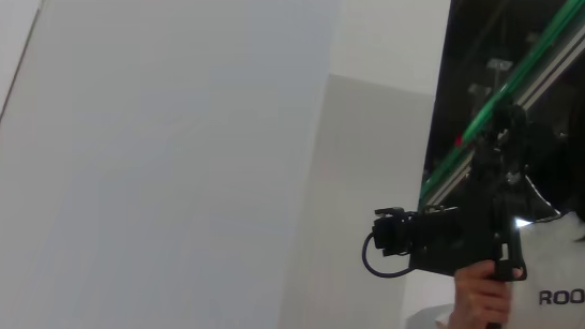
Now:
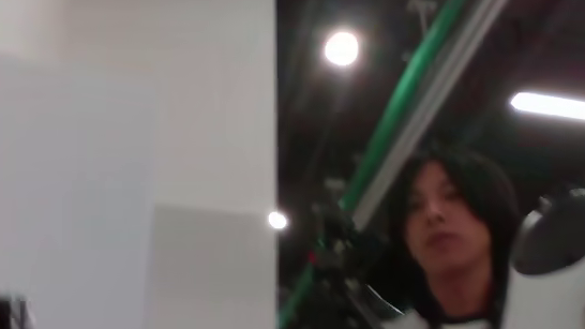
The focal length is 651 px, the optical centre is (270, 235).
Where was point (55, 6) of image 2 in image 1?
out of view
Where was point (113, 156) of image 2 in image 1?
[296, 24]
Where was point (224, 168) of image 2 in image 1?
[390, 40]
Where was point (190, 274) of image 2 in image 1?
[341, 148]
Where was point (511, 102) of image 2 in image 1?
out of view
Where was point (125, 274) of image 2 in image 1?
[298, 145]
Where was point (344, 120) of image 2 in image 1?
out of view
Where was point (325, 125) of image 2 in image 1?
out of view
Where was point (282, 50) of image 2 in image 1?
out of view
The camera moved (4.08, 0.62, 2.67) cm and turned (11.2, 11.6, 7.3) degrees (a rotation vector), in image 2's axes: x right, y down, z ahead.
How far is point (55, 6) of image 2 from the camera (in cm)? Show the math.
Match in image 1: out of view, so can't triangulate
Depth by eye ≈ 213.0 cm
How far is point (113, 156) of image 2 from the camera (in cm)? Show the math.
Match in image 1: (296, 24)
Lens distortion: small
Without the rotation = (296, 24) rotated by (-11.2, -11.6, -7.3) degrees = (146, 163)
Shift in x = 146 - 113 = 33 px
Pixels from centre = 146 - 270 = -124 px
Depth = (focal length · move right - pixels from centre · move ahead) / shift = (651 · 4.08 - (-124) · 2.67) / 33 = (2656.08 - (-331.08)) / 33 = 2987.16 / 33 = 90.5 cm
